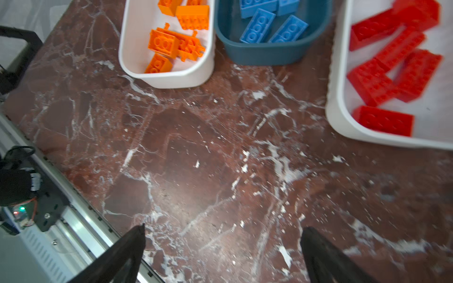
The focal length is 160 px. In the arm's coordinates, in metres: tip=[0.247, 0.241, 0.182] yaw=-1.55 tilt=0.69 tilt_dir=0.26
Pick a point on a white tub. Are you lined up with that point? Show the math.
White tub: pixel (144, 18)
Where the gripper would land if lowered straight down: (239, 197)
Gap right in the image ~ -0.177 m
Gap up in the image ~ 0.326 m
Image right, in the arm's axes = (cos(yaw), sin(yaw)) = (cos(-1.55), sin(-1.55)) = (0.021, -1.000)
Image up, in the arm's axes = (-sin(yaw), cos(yaw)) = (1.000, 0.021)
Move = gap right * image right + gap up * image up = -0.177 * (0.021, -1.000) + 0.326 * (1.000, 0.021) = (0.322, 0.184) m
Goal = tip + move = (0.247, 0.241) + (0.322, 0.184) = (0.569, 0.425) m
Distance to move = sqrt(0.322**2 + 0.184**2) = 0.371 m
Lined up (within 0.02 m)? 0.371 >= 0.02, so no
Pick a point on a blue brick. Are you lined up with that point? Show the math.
Blue brick: pixel (288, 32)
Where the gripper would land if lowered straight down: (239, 197)
Gap right in the image ~ 0.091 m
Gap up in the image ~ 0.248 m
Image right, in the arm's axes = (cos(yaw), sin(yaw)) = (cos(-1.55), sin(-1.55)) = (0.021, -1.000)
Image up, in the arm's axes = (-sin(yaw), cos(yaw)) = (1.000, 0.021)
Move = gap right * image right + gap up * image up = 0.091 * (0.021, -1.000) + 0.248 * (1.000, 0.021) = (0.250, -0.086) m
Goal = tip + move = (0.247, 0.241) + (0.250, -0.086) = (0.497, 0.155) m
Distance to move = sqrt(0.250**2 + (-0.086)**2) = 0.264 m
Lined up (within 0.02 m)? 0.264 >= 0.02, so no
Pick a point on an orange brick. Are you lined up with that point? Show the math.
Orange brick: pixel (192, 16)
Where the gripper would land if lowered straight down: (239, 197)
Gap right in the image ~ -0.075 m
Gap up in the image ~ 0.310 m
Image right, in the arm's axes = (cos(yaw), sin(yaw)) = (cos(-1.55), sin(-1.55)) = (0.021, -1.000)
Image up, in the arm's axes = (-sin(yaw), cos(yaw)) = (1.000, 0.021)
Move = gap right * image right + gap up * image up = -0.075 * (0.021, -1.000) + 0.310 * (1.000, 0.021) = (0.308, 0.082) m
Goal = tip + move = (0.247, 0.241) + (0.308, 0.082) = (0.555, 0.323) m
Distance to move = sqrt(0.308**2 + 0.082**2) = 0.319 m
Lined up (within 0.02 m)? 0.319 >= 0.02, so no
